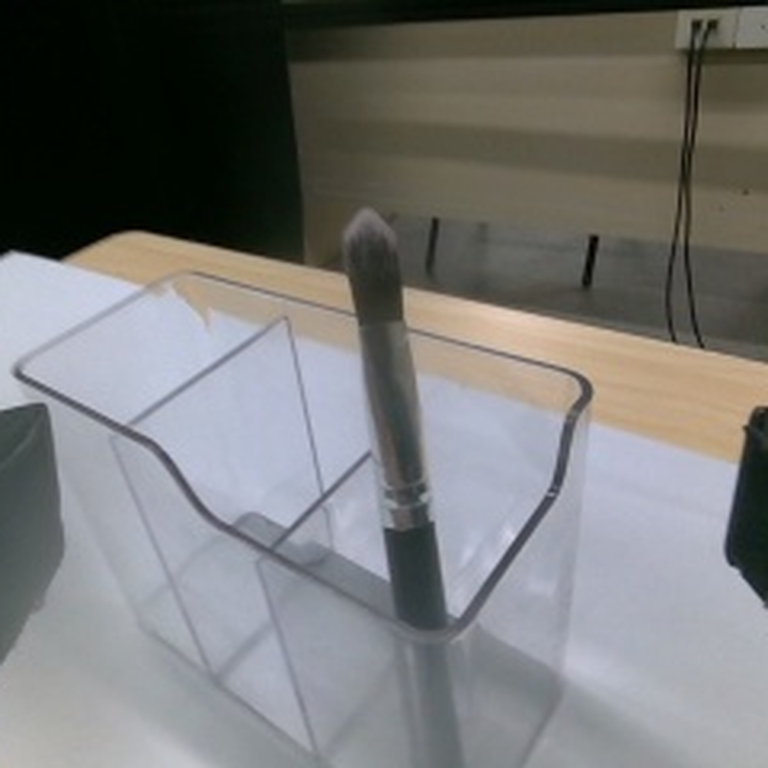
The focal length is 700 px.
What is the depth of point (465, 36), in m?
1.272
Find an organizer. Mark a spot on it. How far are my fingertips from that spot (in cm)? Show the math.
Where the fingertips would meet: pixel (382, 434), depth ≈ 11.2 cm
Organizer: pixel (200, 388), depth ≈ 16.7 cm
Ahead = object depth - fingertip depth = 16.7 - 11.2 = 5.5 cm
Right of the fingertips ≈ -3.9 cm
Down from the fingertips ≈ -0.7 cm
Total distance = √(ahead² + right² + down²) = √(5.5² + (-3.9)² + (-0.7)²) = 6.8 cm
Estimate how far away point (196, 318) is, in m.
0.208
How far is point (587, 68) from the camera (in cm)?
118.8
